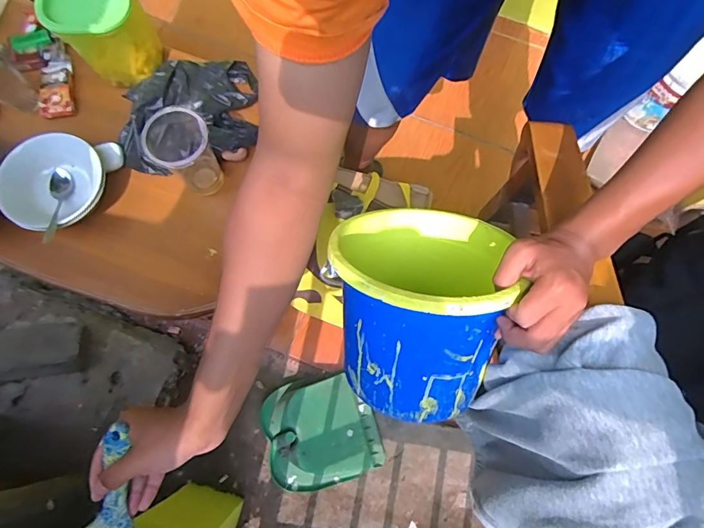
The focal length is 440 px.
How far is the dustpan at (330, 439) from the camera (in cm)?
102.3
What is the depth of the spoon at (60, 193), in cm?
68.0
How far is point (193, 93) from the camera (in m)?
0.738
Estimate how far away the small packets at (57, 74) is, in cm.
78.4
